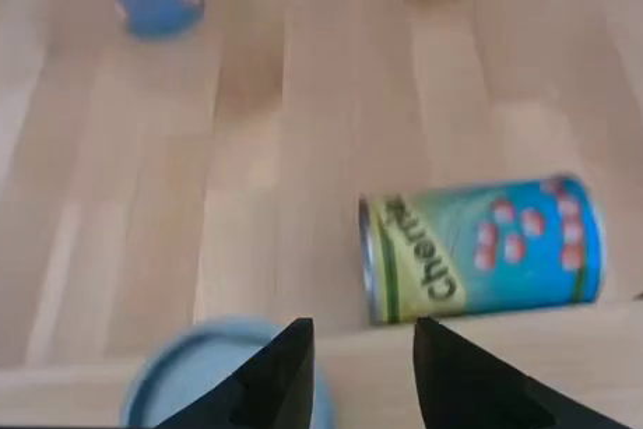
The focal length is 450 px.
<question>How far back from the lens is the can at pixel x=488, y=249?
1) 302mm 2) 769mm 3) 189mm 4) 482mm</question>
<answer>3)</answer>
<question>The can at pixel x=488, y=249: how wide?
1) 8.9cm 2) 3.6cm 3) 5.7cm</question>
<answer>3)</answer>
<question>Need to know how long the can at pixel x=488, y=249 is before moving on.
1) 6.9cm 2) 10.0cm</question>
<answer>2)</answer>
